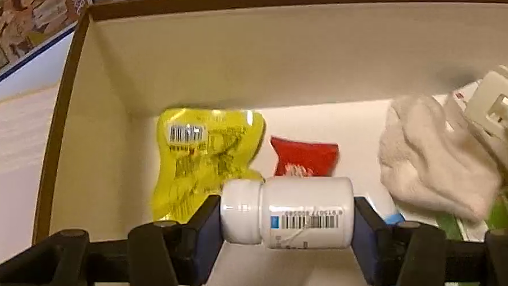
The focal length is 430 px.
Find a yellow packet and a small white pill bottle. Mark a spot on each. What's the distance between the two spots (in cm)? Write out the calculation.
Yellow packet: at (208, 148), depth ~ 29.4 cm
Small white pill bottle: at (291, 213), depth ~ 13.7 cm
Gap across the image ~ 5.7 cm
Depth gap = 29.4 - 13.7 = 15.7 cm
Straight-line distance = sqrt(gap across the image**2 + depth gap**2) = sqrt(5.7**2 + 15.7**2) = 16.7 cm
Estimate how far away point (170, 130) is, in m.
0.304
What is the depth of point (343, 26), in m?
0.267
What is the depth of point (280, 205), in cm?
13.8
